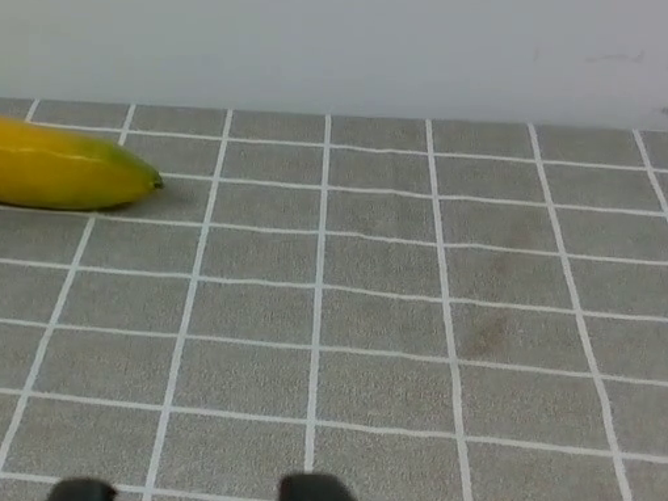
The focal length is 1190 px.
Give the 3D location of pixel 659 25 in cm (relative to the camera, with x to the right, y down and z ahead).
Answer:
(14.3, -10.0, 56.1)

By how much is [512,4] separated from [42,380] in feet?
0.938

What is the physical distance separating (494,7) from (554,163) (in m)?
0.076

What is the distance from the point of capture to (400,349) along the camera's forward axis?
0.417m

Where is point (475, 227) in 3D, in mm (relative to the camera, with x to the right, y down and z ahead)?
(56, -9, 489)

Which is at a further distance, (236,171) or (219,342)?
(236,171)

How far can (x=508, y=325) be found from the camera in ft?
1.426

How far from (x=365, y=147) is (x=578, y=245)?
0.357 feet

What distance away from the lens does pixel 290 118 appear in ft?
1.852

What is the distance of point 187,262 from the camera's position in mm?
453

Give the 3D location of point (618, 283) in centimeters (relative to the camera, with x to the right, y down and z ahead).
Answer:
(10.4, 1.2, 46.2)

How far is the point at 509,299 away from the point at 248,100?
0.189 meters

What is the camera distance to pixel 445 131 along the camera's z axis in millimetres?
563

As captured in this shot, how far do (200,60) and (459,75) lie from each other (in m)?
0.122

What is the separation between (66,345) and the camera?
404mm

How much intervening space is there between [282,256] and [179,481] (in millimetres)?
131

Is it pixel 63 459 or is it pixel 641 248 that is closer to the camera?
pixel 63 459

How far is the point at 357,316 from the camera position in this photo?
0.431 meters

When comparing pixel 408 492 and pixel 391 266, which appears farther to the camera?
pixel 391 266

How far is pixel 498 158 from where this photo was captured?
0.542 meters

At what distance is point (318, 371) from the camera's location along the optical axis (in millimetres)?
403
